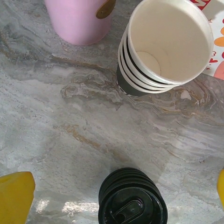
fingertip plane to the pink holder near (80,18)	21 cm
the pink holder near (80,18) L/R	left
